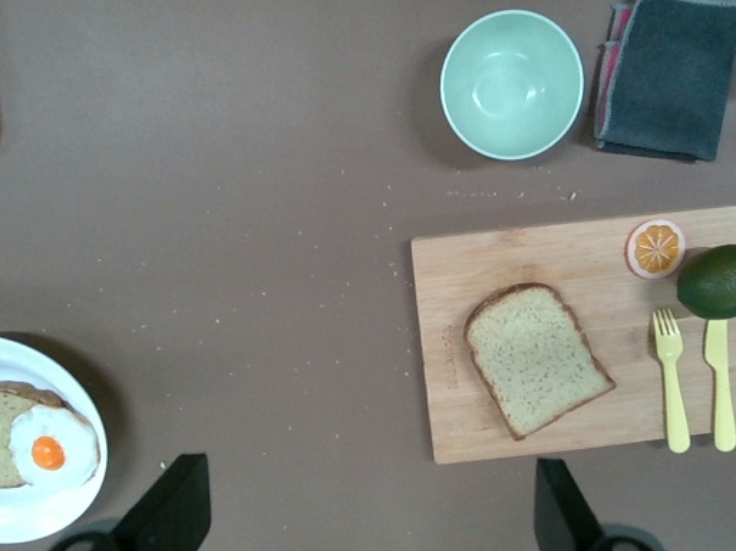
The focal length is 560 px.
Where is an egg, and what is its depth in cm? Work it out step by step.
Pixel: (52, 442)
Edges: (10, 442), (97, 453)
Size in the image = sqrt((97 - 10)^2 + (453 - 442)^2) = 88 px
True size: about 8.8 cm
Distance = focal length * true size / size in the image = 560 * 8.8 / 88 = 56.0 cm
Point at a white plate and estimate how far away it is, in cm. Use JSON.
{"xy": [23, 514], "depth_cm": 56.4}
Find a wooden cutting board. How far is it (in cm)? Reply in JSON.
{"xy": [577, 258], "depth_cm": 53.4}
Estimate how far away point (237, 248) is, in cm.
53.5
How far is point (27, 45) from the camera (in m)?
0.492
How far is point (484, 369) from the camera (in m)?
0.538
